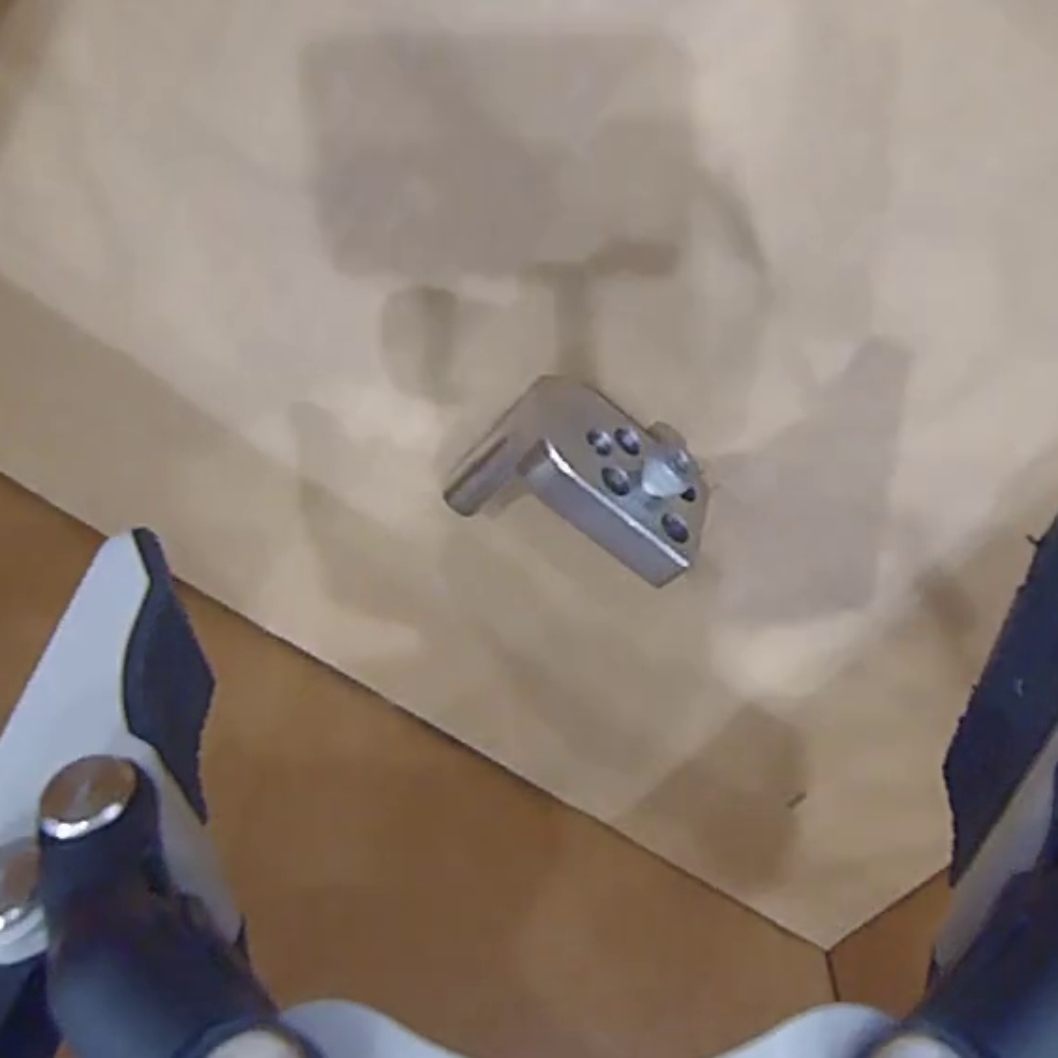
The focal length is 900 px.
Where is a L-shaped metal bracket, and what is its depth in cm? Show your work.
Pixel: (586, 479)
Opposite edges: (486, 434), (703, 516)
Span in pixels = sqrt((703 - 486)**2 + (516 - 434)**2) = 232 px
Physical span ~ 4.5 cm
Depth = focal length * physical span / span in pixels = 900 * 4.5 / 232 = 17.5 cm
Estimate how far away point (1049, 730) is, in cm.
8.6
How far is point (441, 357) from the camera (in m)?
0.176
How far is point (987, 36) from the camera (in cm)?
14.8
